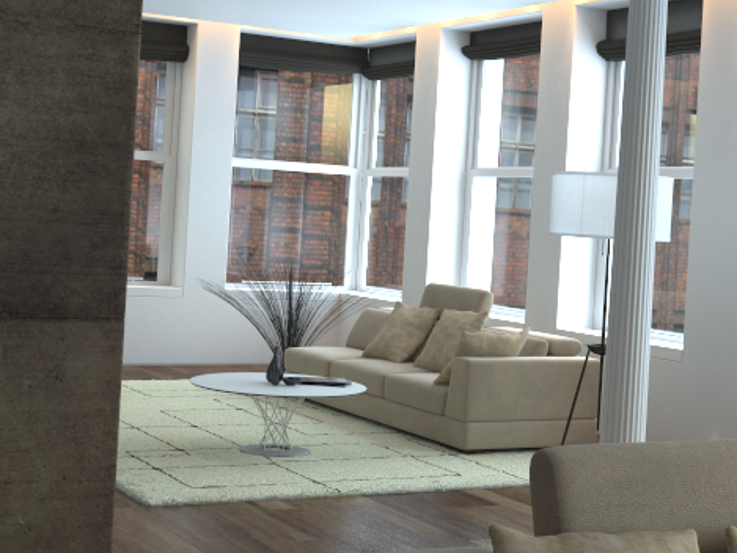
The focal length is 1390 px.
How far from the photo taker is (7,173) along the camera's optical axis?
467 centimetres

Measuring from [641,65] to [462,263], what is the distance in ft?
20.4

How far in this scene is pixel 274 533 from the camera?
6.15 meters

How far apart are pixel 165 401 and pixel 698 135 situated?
13.4 feet

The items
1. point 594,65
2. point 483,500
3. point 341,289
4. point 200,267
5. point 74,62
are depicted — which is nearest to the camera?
point 74,62

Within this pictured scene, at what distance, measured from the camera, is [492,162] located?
11455mm

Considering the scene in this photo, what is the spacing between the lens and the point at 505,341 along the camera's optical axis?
28.0ft

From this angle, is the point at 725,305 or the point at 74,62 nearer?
the point at 74,62

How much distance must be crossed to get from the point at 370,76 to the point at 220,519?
24.2ft

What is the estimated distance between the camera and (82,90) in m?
4.78

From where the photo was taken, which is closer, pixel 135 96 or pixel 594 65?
pixel 135 96

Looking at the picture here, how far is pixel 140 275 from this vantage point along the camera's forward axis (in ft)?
40.6

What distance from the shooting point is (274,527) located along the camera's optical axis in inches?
247

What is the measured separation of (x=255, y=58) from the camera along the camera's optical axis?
12.6 meters

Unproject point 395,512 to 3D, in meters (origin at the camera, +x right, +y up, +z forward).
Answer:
(0.13, -1.13, 6.71)

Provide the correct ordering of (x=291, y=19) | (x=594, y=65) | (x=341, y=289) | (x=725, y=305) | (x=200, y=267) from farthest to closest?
(x=341, y=289), (x=200, y=267), (x=291, y=19), (x=594, y=65), (x=725, y=305)

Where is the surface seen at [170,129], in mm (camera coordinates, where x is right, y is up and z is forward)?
(-1770, 1316, 12447)

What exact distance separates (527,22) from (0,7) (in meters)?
6.84

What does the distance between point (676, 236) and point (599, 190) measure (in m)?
1.84

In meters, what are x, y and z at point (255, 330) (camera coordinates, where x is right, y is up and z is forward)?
(-1.02, -0.48, 12.58)

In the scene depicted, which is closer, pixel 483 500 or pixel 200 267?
pixel 483 500

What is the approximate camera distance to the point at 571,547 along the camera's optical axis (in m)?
2.80

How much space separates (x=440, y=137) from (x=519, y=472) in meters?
4.37
